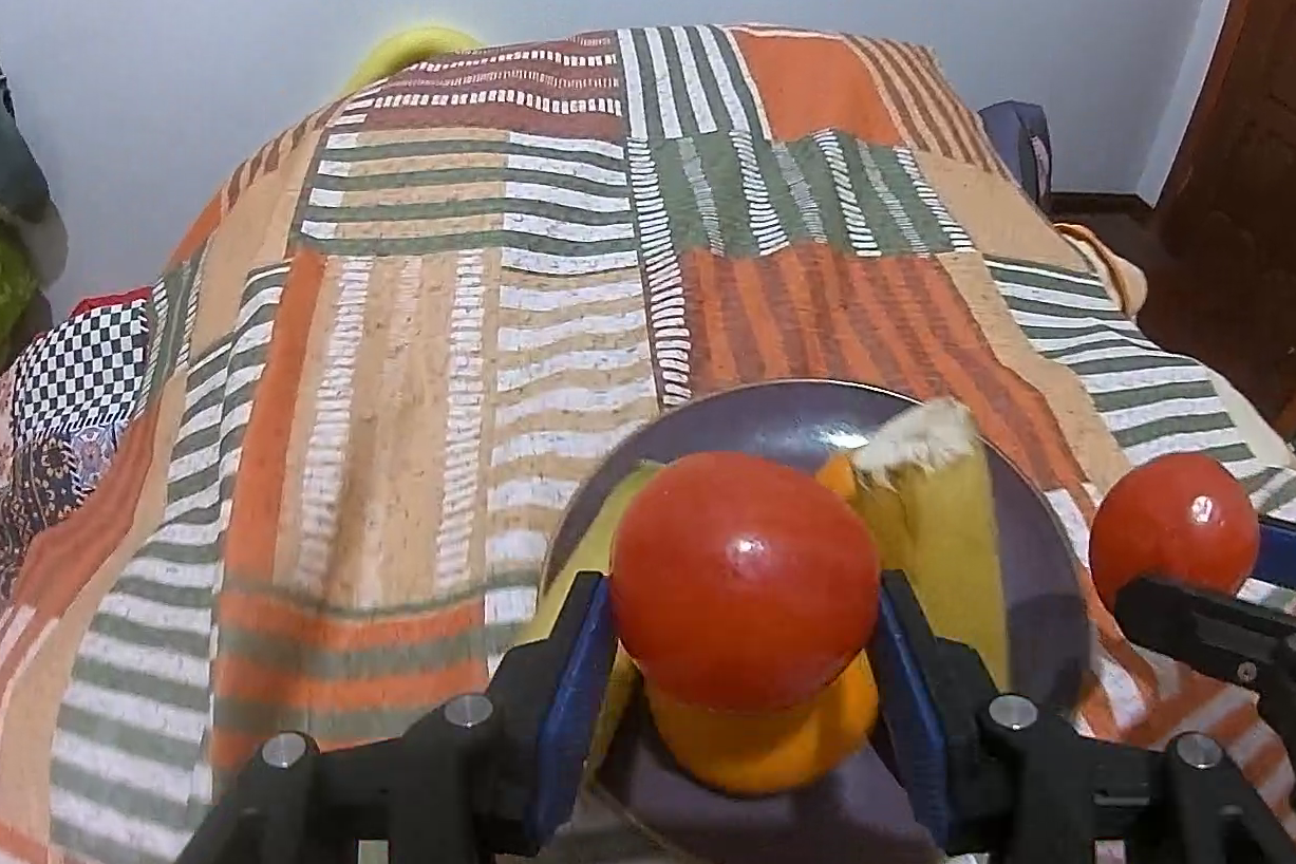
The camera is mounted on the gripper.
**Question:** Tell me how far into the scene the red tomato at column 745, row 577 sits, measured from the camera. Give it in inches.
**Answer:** 3.8

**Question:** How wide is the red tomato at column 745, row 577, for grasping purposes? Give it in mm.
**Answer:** 45

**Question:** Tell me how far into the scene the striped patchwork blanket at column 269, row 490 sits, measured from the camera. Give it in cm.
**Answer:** 19.5

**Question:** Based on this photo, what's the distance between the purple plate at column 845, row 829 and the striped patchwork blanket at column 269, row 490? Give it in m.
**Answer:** 0.233

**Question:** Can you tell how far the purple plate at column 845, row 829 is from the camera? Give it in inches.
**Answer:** 6.6

